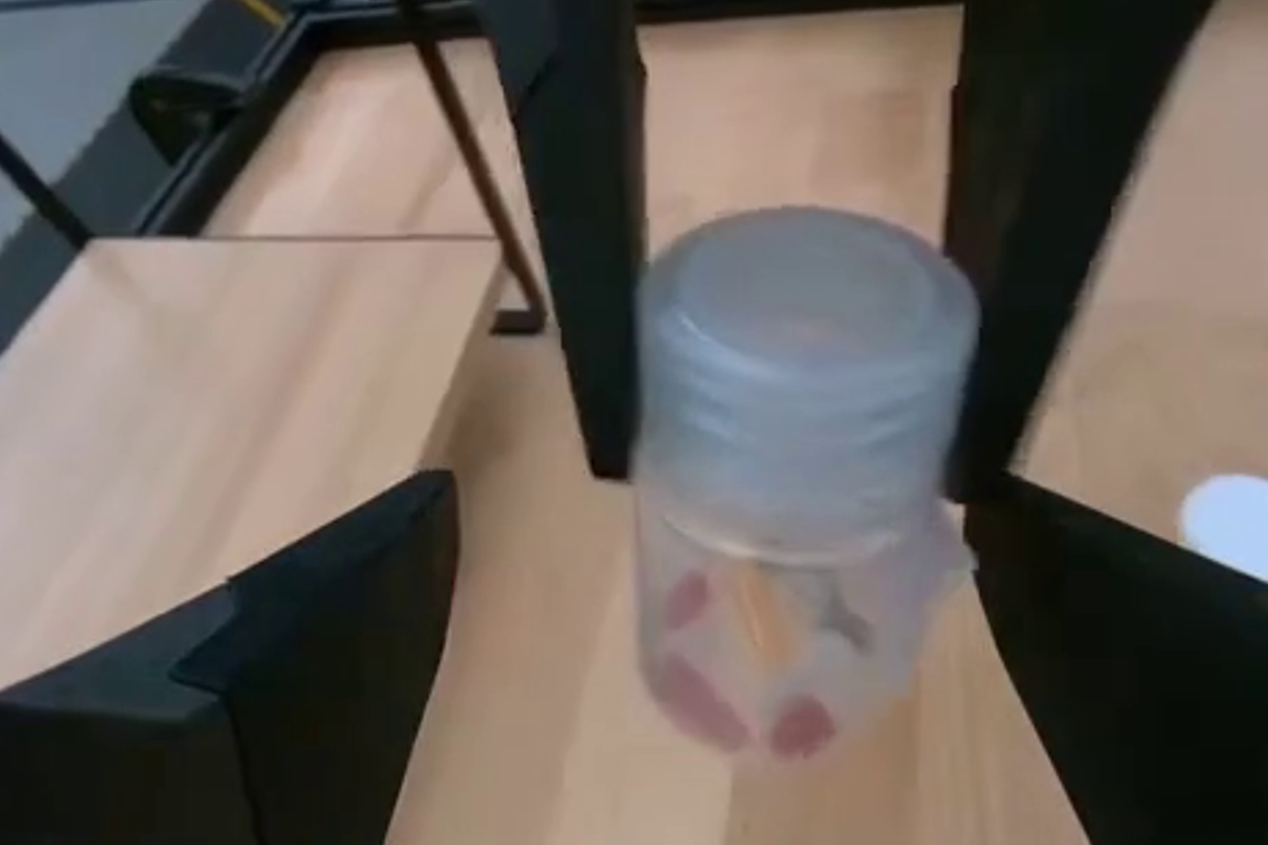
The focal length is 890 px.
Edge to edge, the bottle at pixel (x=807, y=309) spans 1.2 in.
